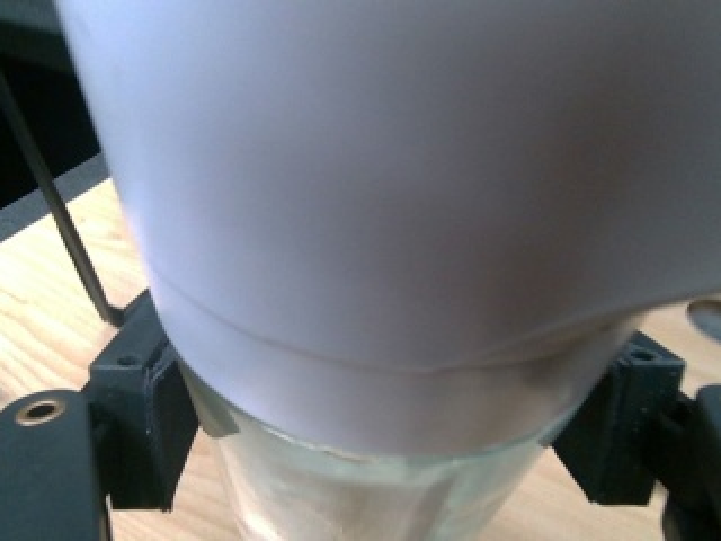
Depth to point (584, 499), please. Tell me briefly.
Answer: 272mm, roughly.
Which one is less deep in the scene, point (113, 393) or point (14, 355)? Tell me briefly.
Answer: It looks like point (113, 393) is nearer.
distance camera point (138, 415)
Tell me briefly.
Answer: Estimated at 68mm.
Find the depth of point (28, 314). Tell me briefly.
Answer: Roughly 350mm from the viewpoint.
